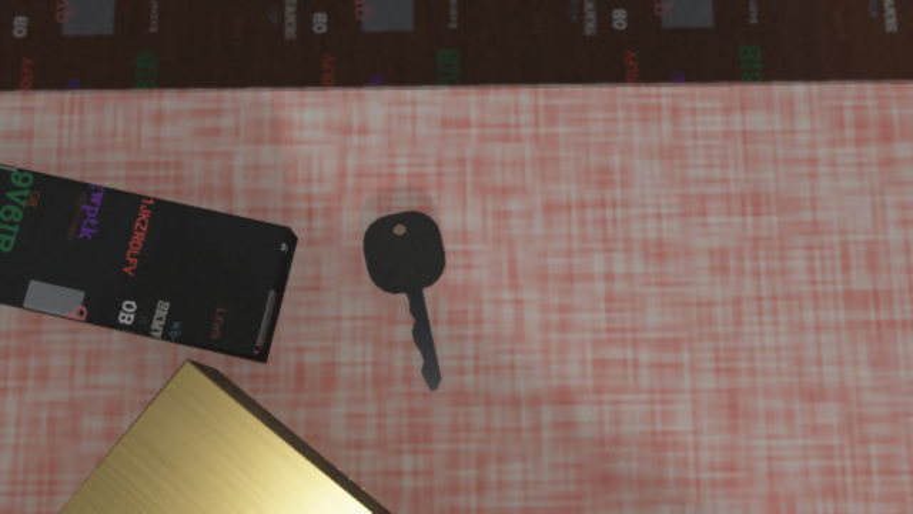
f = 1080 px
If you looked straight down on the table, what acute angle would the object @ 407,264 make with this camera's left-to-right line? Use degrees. 78°.
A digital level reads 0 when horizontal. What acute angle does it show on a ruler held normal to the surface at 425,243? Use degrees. 90°.
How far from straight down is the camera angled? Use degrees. 10°.
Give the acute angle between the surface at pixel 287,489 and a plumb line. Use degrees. 90°.
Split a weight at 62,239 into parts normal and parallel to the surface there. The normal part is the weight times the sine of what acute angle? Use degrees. 90°.
